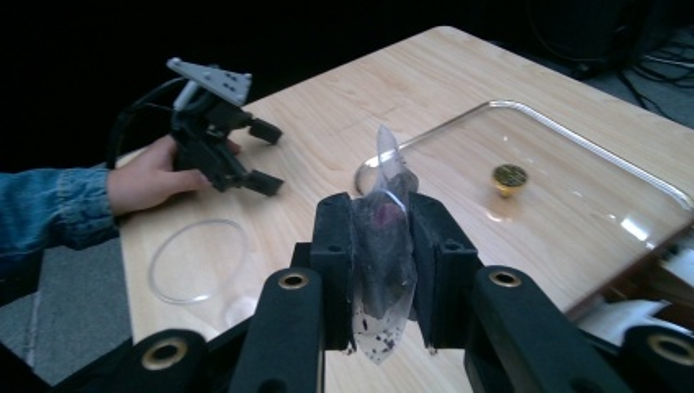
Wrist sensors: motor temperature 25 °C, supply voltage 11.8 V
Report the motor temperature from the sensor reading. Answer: The motor temperature is 25 °C.
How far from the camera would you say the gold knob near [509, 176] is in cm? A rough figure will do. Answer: 34 centimetres.
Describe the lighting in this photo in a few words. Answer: Dim, with a dark background.
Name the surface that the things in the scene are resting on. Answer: They are on a light wood-grain tabletop.
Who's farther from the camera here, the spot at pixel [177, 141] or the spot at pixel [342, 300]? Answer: The spot at pixel [177, 141].
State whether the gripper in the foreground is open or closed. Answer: The gripper is closed around a clear plastic packet.
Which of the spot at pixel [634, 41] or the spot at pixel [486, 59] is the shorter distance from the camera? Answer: The spot at pixel [486, 59].
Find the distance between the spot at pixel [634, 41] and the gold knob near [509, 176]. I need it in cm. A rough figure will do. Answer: 162 centimetres.
